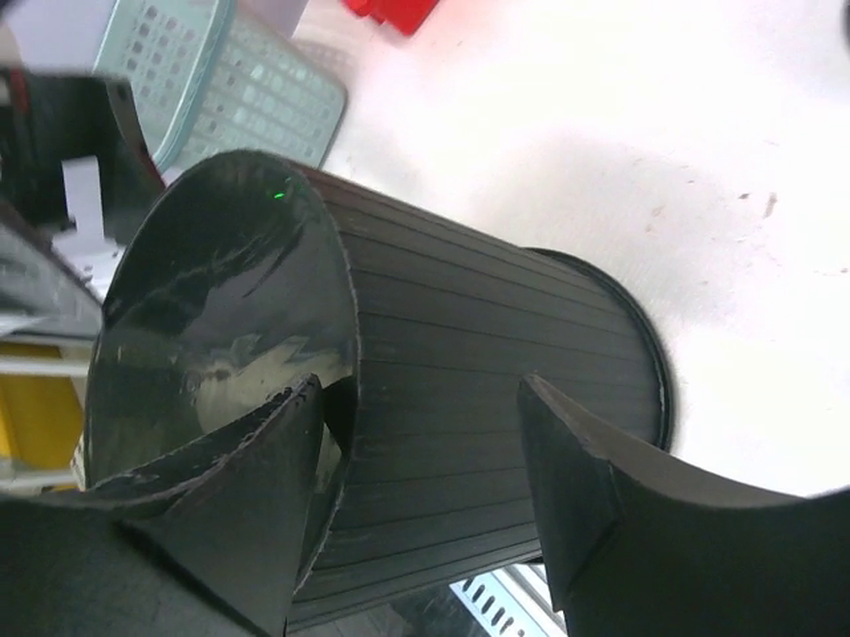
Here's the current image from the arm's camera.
depth from camera for the black trash bin at column 393, row 324
=> About 0.163 meters.
how far left or right do the fingers have to go to be in line with the black trash bin at column 393, row 324
=> 0.009 meters left.
